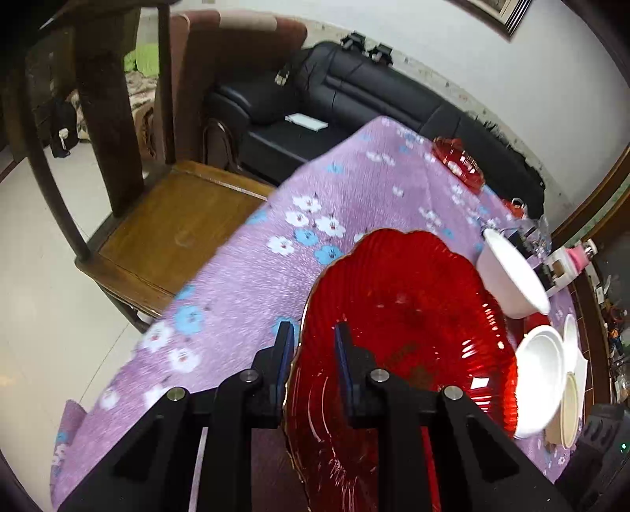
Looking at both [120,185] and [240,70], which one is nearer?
[120,185]

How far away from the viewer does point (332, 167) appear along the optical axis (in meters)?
0.28

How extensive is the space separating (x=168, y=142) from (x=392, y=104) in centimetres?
114.4

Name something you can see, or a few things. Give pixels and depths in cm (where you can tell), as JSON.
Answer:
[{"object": "purple flowered tablecloth", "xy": [252, 284], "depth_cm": 16.5}, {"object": "wooden chair", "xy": [169, 221], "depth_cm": 47.8}, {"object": "red scalloped glass plate", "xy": [406, 327]}, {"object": "black sofa", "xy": [354, 99], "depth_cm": 110.7}]

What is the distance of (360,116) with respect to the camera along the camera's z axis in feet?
3.69

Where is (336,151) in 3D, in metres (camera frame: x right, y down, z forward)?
(0.031, -0.159, 0.311)

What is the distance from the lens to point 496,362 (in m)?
0.15

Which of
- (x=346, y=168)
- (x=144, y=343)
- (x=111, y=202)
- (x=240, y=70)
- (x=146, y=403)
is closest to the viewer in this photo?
(x=146, y=403)

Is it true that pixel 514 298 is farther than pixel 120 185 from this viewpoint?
No

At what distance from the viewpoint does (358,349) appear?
0.10 m

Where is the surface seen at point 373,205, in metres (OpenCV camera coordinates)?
(0.068, -0.068, 0.263)

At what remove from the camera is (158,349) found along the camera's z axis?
0.12m

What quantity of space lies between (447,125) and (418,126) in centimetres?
17.7

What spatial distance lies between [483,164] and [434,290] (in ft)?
4.66

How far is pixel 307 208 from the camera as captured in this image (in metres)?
0.22

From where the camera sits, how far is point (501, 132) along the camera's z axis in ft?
3.37

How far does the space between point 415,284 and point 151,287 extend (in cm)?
44.2

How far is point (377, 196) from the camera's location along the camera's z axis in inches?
10.92
